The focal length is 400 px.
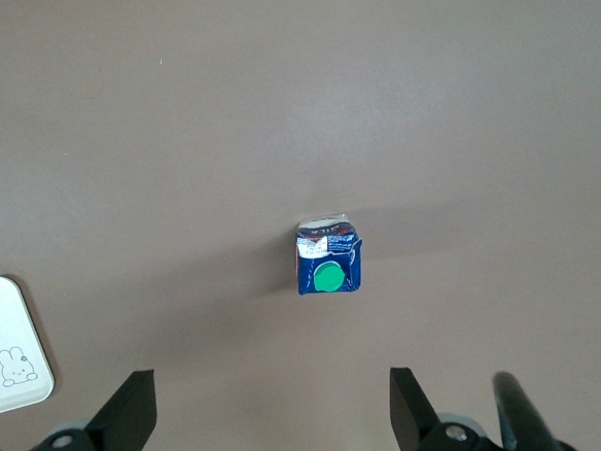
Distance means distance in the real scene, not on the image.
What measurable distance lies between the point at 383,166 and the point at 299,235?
230mm

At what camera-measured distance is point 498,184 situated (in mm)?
617

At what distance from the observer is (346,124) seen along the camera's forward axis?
605 millimetres

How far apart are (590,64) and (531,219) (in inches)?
9.59

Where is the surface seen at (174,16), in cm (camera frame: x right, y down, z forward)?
(-18.6, -30.7, 58.5)

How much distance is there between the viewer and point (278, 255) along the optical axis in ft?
2.070

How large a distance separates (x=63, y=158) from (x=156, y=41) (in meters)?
0.229

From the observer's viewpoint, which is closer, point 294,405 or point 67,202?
point 67,202

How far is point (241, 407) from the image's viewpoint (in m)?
0.663

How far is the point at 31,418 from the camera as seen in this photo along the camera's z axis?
665mm

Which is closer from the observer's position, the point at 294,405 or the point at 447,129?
the point at 447,129

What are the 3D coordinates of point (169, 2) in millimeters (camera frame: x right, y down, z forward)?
(-192, -327, 582)

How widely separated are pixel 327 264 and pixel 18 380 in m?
0.586

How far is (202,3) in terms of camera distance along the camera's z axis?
583 mm

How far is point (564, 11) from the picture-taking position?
0.584 m

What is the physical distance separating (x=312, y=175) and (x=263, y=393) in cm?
36.9

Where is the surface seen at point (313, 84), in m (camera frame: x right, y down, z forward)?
(0.019, -0.210, 0.598)

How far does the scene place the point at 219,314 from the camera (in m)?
0.643

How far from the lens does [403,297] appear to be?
639 millimetres

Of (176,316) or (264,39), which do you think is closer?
(264,39)

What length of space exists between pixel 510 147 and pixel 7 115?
0.771 metres
